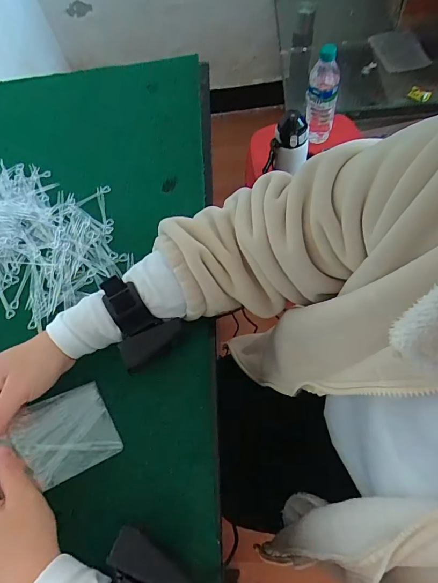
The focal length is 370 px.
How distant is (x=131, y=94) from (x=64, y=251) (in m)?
0.384

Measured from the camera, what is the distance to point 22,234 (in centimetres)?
50.0

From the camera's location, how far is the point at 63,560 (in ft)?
0.953

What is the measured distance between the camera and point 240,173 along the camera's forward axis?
1.439m

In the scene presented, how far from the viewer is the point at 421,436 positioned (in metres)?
0.262

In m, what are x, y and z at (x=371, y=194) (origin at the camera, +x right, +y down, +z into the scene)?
(0.112, -0.072, 0.270)

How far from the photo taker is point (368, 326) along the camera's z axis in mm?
280

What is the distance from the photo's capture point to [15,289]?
0.471m

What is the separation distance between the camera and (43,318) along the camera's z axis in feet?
1.466

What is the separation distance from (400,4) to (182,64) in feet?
2.629

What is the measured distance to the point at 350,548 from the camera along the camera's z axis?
296 millimetres

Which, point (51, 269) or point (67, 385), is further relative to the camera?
point (51, 269)

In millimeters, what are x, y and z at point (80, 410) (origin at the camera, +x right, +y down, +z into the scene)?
(-144, 124, 381)

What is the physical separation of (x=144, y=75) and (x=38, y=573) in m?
0.701

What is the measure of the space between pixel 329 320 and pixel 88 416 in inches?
10.27

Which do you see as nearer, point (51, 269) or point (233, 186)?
point (51, 269)

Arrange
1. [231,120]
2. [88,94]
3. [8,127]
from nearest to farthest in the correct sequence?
1. [88,94]
2. [8,127]
3. [231,120]

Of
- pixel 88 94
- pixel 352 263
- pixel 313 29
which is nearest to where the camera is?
pixel 352 263

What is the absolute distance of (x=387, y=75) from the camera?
3.371ft

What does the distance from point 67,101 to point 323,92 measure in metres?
0.532

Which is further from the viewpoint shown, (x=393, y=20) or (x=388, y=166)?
(x=393, y=20)

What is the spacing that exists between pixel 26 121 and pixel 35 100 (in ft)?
0.222

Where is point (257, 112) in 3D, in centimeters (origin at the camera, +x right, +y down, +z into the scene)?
(16.4, -76.6, 156.1)
